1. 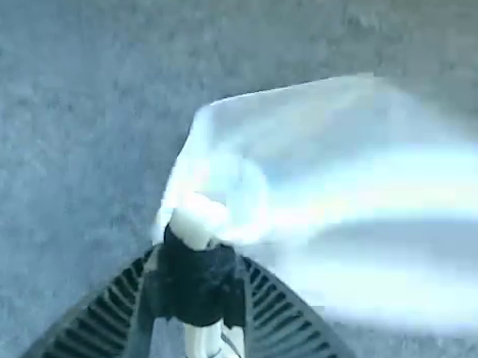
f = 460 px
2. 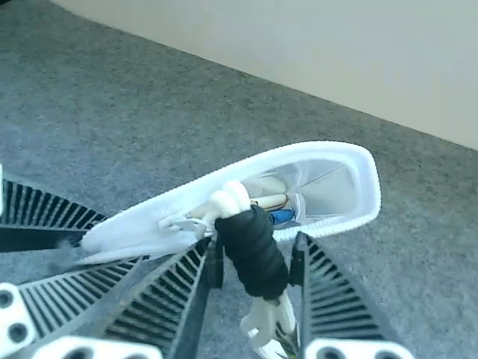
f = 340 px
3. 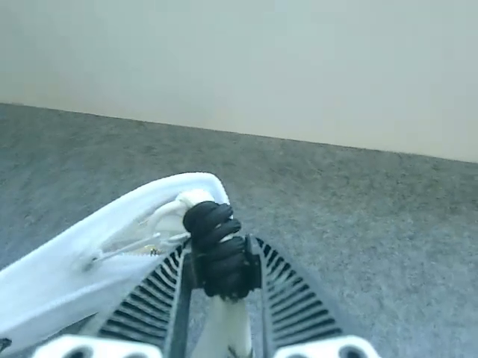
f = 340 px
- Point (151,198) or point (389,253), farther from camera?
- Point (389,253) is more distant.
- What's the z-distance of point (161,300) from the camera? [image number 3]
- Looks like 9.0cm.
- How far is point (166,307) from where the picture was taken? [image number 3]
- 8.9cm or so.
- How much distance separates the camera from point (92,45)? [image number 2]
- 51.4cm.
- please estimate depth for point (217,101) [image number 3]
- 43.8cm or so.
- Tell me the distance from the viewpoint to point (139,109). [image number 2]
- Approximately 42.3cm.
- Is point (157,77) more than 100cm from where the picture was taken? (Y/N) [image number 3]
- N
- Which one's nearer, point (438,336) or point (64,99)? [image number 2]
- That's point (438,336).
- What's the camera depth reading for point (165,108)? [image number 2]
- I'd estimate 42.6cm.
